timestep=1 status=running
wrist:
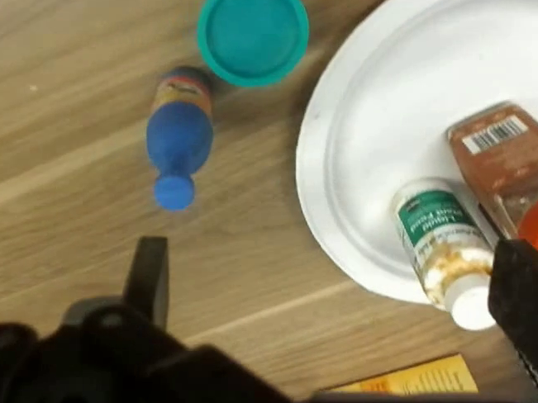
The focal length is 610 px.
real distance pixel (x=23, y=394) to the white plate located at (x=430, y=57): 0.296 m.
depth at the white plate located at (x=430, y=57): 0.339 m.
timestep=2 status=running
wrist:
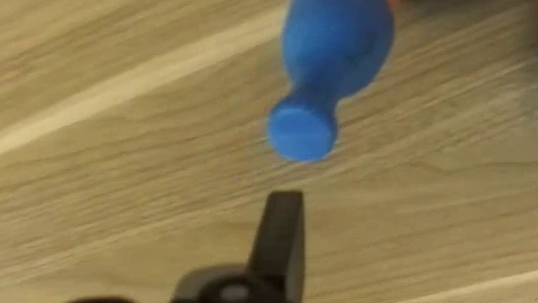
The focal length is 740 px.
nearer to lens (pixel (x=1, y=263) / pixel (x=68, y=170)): Pixel (x=68, y=170).
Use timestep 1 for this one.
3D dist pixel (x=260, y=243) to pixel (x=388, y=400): 0.302 m.
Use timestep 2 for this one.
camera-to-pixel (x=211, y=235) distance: 0.378 m.
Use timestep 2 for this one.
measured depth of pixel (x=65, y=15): 0.319 m.
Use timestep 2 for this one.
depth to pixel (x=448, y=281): 0.353 m.
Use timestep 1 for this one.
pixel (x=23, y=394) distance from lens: 0.095 m.
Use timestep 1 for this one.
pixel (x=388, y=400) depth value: 0.100 m.
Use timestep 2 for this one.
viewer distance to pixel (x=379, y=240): 0.349 m.
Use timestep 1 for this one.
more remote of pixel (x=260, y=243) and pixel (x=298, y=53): Pixel (x=260, y=243).
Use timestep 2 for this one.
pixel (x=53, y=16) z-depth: 0.321 m.
